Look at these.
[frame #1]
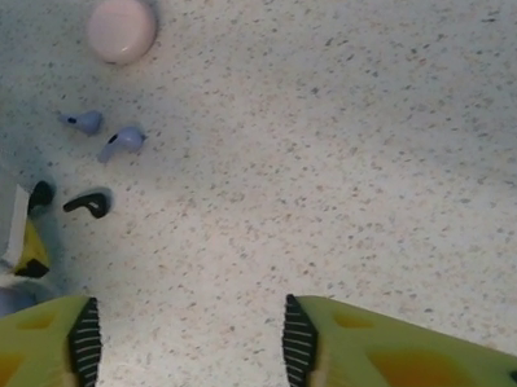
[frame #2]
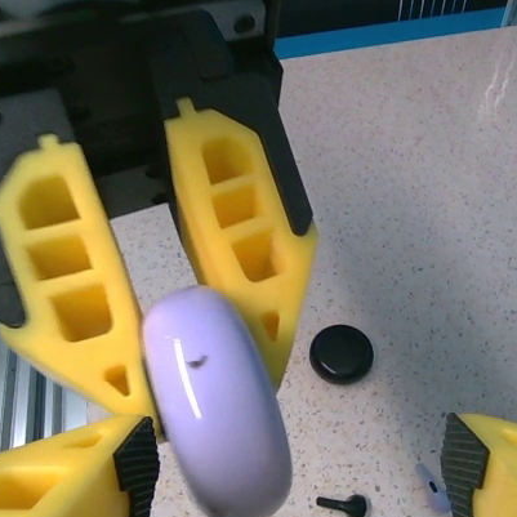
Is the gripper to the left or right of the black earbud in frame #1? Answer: right
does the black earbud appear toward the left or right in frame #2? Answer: right
